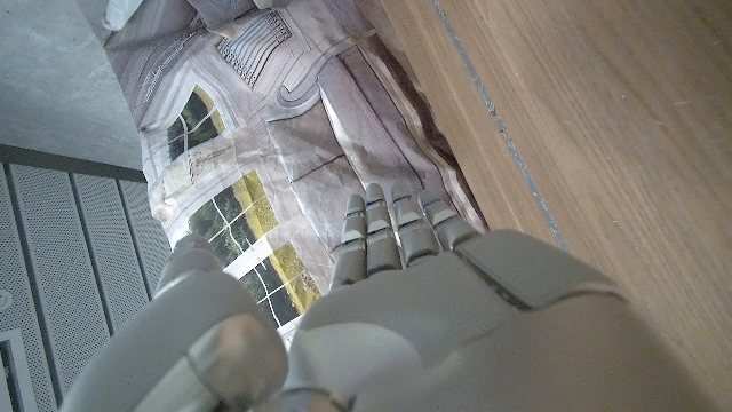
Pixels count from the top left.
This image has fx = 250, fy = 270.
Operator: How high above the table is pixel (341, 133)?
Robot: Relative to the table, the height of pixel (341, 133) is 8.5 inches.
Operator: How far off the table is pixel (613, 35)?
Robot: Pixel (613, 35) is 0.0 inches above the table.
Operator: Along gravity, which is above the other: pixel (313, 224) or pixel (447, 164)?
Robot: Of pixel (313, 224) and pixel (447, 164), pixel (313, 224) is higher.
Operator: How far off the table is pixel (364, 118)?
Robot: Pixel (364, 118) is 5.9 inches above the table.
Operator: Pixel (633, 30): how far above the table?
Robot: Measured up from the table, pixel (633, 30) is at 0.0 inches.
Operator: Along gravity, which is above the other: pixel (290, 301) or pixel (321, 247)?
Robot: Of pixel (290, 301) and pixel (321, 247), pixel (290, 301) is higher.
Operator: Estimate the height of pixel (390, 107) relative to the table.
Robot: Relative to the table, the height of pixel (390, 107) is 3.4 inches.
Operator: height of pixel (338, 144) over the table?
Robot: Relative to the table, the height of pixel (338, 144) is 9.2 inches.
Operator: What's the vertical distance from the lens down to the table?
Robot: The lens's height over the table is 5.7 inches.
